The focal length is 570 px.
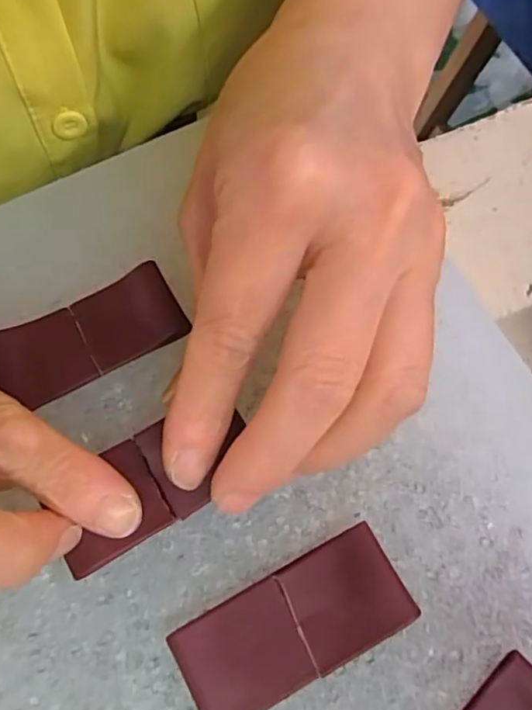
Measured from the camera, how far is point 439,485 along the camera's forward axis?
16.2cm

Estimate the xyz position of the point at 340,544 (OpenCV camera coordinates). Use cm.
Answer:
(2.0, 5.1, 15.1)

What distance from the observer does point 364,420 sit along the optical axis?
13.5 cm

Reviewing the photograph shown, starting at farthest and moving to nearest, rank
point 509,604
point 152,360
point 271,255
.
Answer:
point 152,360, point 509,604, point 271,255

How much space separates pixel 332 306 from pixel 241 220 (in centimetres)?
2.7

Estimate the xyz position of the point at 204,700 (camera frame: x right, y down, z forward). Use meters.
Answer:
(-0.015, 0.086, 0.136)

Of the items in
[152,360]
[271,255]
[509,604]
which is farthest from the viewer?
[152,360]

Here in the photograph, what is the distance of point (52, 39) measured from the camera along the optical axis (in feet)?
0.63

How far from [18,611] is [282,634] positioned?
0.07 m

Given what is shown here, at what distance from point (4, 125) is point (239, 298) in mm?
135

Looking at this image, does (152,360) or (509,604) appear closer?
(509,604)

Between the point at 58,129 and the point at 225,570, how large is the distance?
0.17m

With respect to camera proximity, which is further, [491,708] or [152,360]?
[152,360]

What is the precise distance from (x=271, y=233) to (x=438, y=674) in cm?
11.8

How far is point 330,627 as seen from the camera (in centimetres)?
14.3

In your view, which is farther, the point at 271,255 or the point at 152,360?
the point at 152,360

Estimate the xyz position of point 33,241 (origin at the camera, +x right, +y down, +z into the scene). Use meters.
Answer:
(-0.079, -0.038, 0.195)

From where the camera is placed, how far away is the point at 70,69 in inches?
7.81

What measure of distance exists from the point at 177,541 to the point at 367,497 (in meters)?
0.06

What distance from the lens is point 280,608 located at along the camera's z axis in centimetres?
14.5

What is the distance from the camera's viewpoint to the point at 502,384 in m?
0.18

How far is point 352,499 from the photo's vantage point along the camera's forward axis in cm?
16.0

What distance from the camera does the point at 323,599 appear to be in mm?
146
